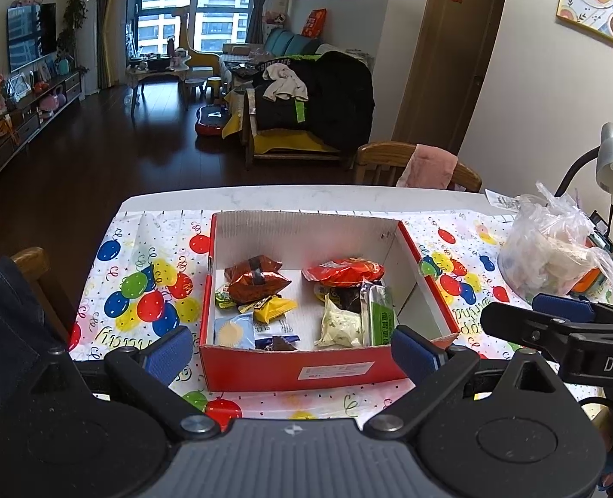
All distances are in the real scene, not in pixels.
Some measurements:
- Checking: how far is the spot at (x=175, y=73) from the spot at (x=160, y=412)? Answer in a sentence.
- I get 3.47 m.
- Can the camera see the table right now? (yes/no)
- yes
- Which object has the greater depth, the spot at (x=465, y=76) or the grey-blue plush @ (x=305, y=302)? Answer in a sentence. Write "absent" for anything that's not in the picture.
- absent
